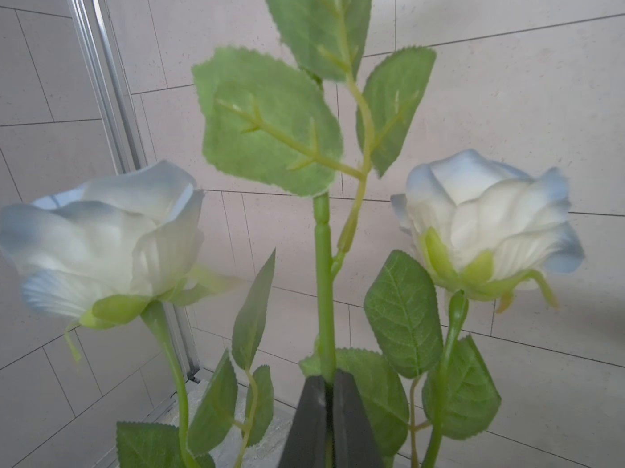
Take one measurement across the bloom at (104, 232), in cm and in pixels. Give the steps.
Physical span ≈ 5.1 cm
Edge pixels: (88, 181), (131, 319)
Span in pixels = √((131 - 88)² + (319 - 181)²) = 145 px
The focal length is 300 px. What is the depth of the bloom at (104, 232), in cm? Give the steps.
Depth = focal length · physical span / span in pixels = 300 · 5.1 / 145 = 10.6 cm
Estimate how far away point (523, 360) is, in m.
0.29
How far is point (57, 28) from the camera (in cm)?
38.1
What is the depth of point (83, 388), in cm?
46.2
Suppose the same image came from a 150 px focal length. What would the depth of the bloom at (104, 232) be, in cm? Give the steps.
Depth = focal length · physical span / span in pixels = 150 · 5.1 / 145 = 5.3 cm
